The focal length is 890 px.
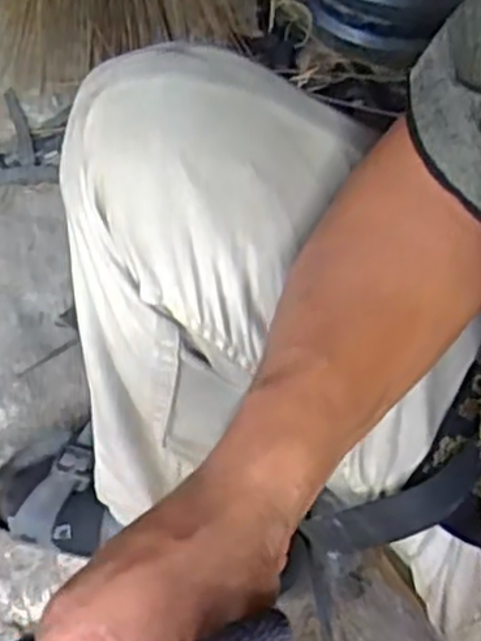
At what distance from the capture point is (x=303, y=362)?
0.363 meters

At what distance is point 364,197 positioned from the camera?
0.418 meters

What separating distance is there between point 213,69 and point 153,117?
0.046 metres

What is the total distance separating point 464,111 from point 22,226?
644mm

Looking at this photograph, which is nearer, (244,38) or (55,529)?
(55,529)

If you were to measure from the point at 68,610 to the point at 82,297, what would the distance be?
0.811 feet

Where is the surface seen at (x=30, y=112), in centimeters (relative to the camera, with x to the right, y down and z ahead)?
(-24.6, -24.4, 102.5)

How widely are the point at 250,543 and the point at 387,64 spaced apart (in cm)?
83.0

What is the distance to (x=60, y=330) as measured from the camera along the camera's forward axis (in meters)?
0.880

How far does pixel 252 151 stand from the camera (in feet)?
1.423

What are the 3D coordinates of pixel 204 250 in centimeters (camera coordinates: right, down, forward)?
(-1.8, -3.4, 43.2)

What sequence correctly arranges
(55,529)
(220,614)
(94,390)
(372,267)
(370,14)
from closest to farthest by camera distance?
(220,614), (372,267), (94,390), (55,529), (370,14)

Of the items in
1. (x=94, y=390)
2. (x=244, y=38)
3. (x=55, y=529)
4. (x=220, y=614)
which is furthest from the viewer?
(x=244, y=38)

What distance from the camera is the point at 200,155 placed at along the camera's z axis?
0.418 meters

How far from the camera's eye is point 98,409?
1.968 feet

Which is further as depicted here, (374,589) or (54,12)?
(54,12)

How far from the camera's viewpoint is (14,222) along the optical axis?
0.945 m

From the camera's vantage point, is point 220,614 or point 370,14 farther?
point 370,14

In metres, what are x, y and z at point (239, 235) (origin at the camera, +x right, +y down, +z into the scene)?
(-0.001, -0.042, 0.433)

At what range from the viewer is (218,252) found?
1.422ft

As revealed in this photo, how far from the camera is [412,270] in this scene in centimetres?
39.6

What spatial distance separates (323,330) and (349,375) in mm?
22

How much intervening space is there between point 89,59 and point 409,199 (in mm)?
711
